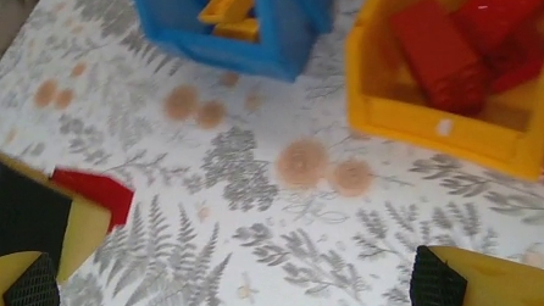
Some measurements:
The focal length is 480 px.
Question: Is the yellow bin at pixel <444, 133> more or less of a hazard to an arm working on the left side of the view than to one on the right?
(A) less
(B) more
Answer: A

Question: If the image gets a direction arrow showing which way the gripper must move to reach the red bricks, does it point right or left?
(A) left
(B) right
Answer: B

Question: Would a small rightward shift of the gripper, as seen by the wrist camera, take it toward or away from the red bricks?
(A) away from
(B) toward
Answer: B

